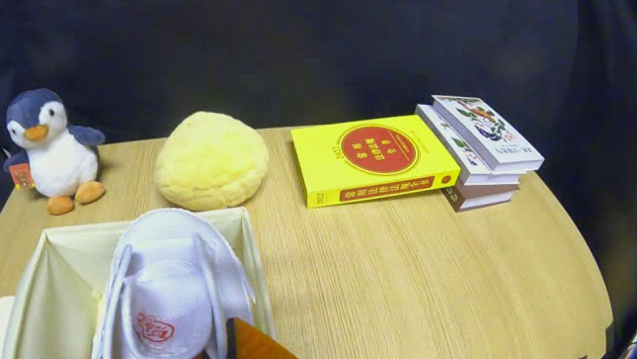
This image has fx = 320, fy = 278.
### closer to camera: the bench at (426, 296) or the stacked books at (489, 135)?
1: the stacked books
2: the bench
2: the bench

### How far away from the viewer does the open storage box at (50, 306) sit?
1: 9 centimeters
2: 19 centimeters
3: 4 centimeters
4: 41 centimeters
2: 19 centimeters

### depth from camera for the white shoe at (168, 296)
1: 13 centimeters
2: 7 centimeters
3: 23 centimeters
1: 13 centimeters

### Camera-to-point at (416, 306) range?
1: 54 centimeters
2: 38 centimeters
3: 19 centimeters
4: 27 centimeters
2: 38 centimeters

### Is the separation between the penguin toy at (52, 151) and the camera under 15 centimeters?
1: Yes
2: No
2: No

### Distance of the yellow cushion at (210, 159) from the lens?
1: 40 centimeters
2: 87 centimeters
1: 40 centimeters

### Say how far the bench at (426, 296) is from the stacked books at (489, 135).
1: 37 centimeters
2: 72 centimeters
1: 37 centimeters

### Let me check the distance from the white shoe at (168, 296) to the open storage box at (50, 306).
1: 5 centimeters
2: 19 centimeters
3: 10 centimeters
2: 19 centimeters

